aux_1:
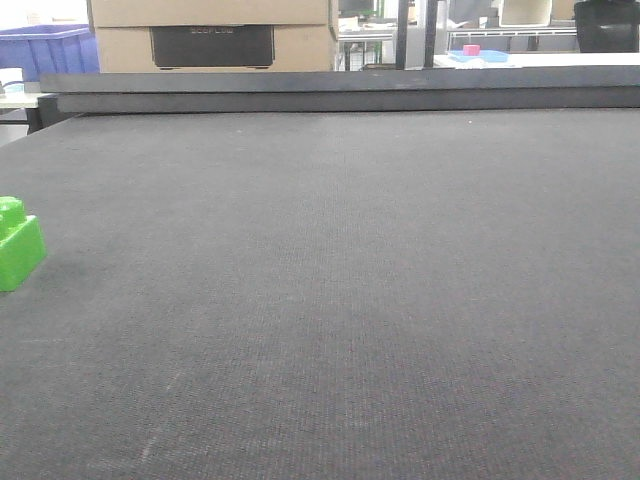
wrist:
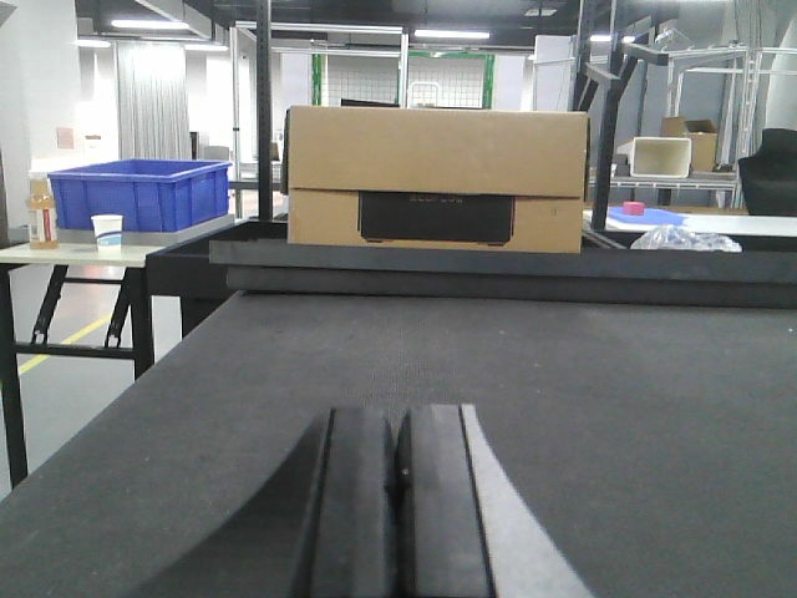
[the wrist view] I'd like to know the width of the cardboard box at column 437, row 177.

0.21 m

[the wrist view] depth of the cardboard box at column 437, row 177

0.94 m

